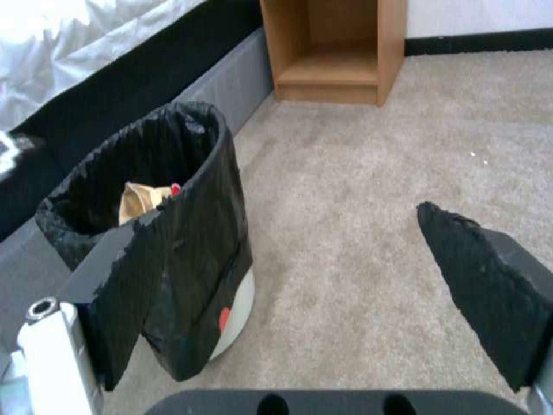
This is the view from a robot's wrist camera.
Question: is the spot at 345,125 closer than 0.4 meters to the camera
Answer: nope

Question: Could you estimate how far the spot at 187,251 is from the camera? A rough figure will do.
Answer: About 0.35 meters from the camera.

Question: In three-dimensional space, how far apart are the bin @ 196,243 and the spot at 189,289? A rough figure will do.
Answer: Looks like 0.05 meters.

Question: Which is the more distant of the spot at 246,381 and the spot at 189,289?
Answer: That's the spot at 246,381.

Question: Looking at this photo, what's the depth of the spot at 413,34? A rough figure will do.
Answer: Close to 1.01 meters.

